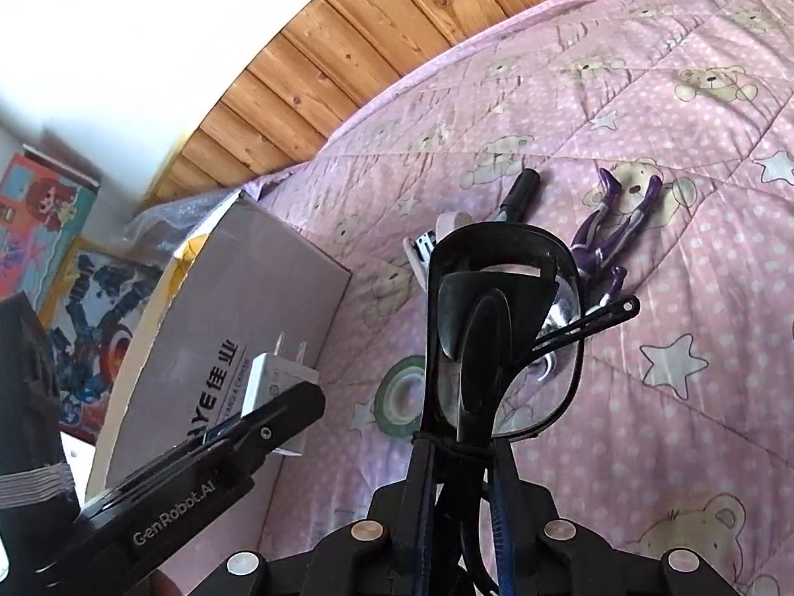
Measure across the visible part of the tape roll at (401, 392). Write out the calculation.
Actual size ≈ 4.6 cm
Edge pixels: (393, 437), (404, 358)
Apparent size = √((404 - 393)² + (437 - 358)²) = 80 px
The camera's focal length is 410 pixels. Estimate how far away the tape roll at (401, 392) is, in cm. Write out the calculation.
Depth = focal length · actual size / apparent size = 410 · 4.6 / 80 = 23.6 cm
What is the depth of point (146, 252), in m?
0.747
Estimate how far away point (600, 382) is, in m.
0.165
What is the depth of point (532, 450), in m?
0.170
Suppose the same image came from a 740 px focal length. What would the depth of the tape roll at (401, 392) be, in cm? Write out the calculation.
Depth = focal length · actual size / apparent size = 740 · 4.6 / 80 = 42.5 cm
